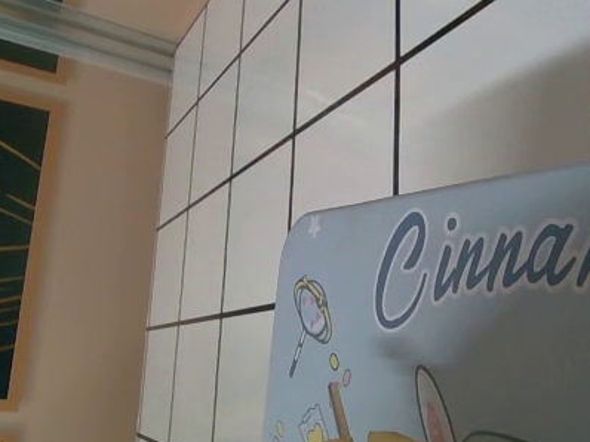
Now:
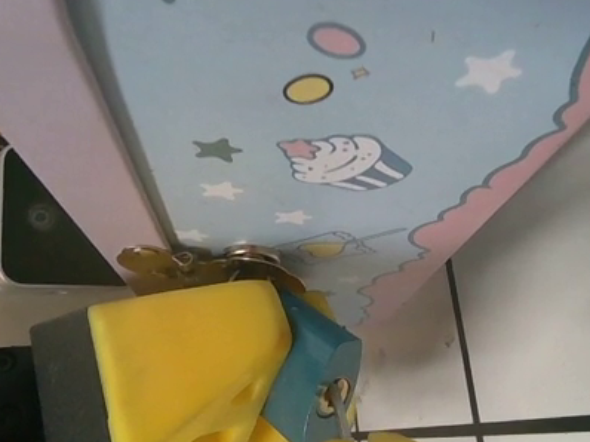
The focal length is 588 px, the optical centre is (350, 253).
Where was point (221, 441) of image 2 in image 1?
out of view
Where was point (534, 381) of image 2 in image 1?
out of view
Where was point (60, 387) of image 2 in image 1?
out of view
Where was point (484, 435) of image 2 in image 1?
out of view
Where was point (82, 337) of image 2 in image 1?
out of view
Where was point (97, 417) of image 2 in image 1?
out of view
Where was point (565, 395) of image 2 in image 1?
out of view
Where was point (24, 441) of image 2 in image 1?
out of view
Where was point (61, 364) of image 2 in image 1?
out of view
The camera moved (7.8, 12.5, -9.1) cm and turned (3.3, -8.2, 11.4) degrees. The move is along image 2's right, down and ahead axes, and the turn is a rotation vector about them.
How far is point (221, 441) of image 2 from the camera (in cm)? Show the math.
Match in image 1: out of view, so can't triangulate
Depth by eye: about 11.7 cm
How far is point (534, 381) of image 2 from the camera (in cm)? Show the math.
Match in image 1: out of view, so can't triangulate
Depth by eye: about 16.2 cm
